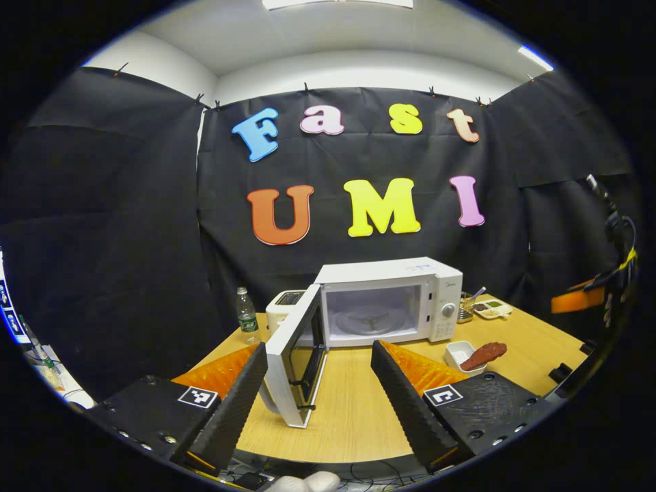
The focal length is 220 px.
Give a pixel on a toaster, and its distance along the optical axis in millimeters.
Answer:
[283, 304], 596 millimeters

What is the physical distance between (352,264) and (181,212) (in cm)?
76.0

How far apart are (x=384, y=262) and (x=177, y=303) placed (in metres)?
0.855

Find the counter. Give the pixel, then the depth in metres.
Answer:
(353,410), 0.313 metres

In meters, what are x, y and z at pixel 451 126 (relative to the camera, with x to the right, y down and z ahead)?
(0.696, -0.759, 0.906)

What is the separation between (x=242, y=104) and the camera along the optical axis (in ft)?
2.987

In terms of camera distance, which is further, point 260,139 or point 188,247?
point 260,139

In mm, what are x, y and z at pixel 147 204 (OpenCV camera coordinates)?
(-709, -190, 631)

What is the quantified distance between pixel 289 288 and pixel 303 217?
14.42 inches

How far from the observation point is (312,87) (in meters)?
0.950

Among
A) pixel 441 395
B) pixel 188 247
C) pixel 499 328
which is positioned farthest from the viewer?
pixel 188 247

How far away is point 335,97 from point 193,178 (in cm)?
87.5

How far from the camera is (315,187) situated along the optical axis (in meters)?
0.957

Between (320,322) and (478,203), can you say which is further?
(478,203)

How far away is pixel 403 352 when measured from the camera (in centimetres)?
11.8

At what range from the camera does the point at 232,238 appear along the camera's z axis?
926mm

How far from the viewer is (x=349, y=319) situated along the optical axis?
69.1cm

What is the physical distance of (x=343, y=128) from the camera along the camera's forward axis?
37.16 inches

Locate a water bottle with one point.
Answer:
[247,316]

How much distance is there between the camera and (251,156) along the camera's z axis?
0.937m
